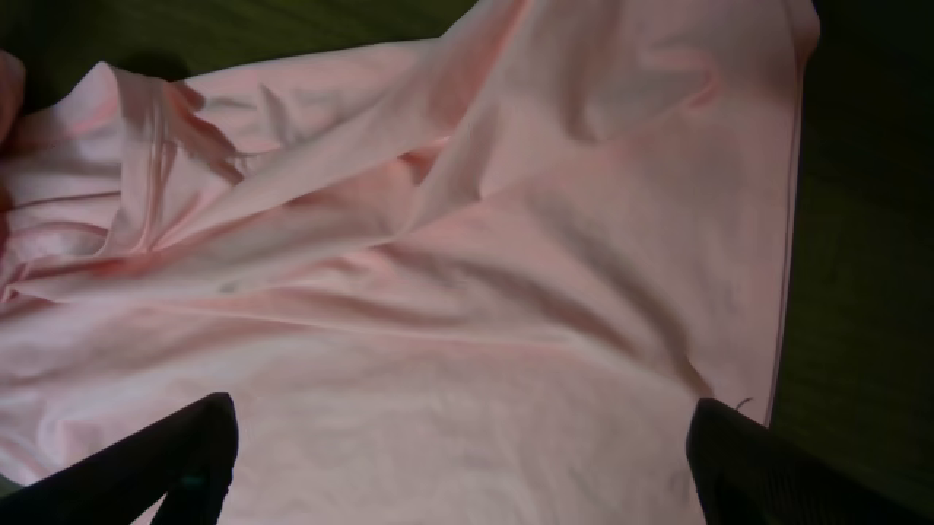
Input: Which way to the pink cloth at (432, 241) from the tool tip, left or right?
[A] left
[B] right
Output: [A]
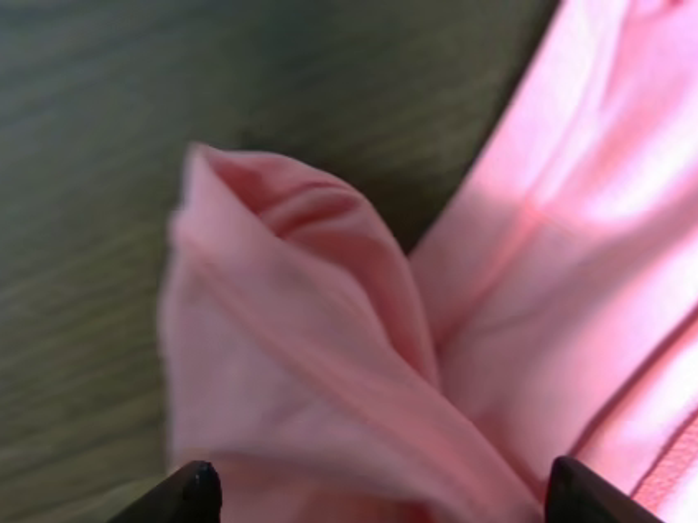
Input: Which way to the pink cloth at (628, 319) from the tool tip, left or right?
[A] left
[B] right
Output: [B]
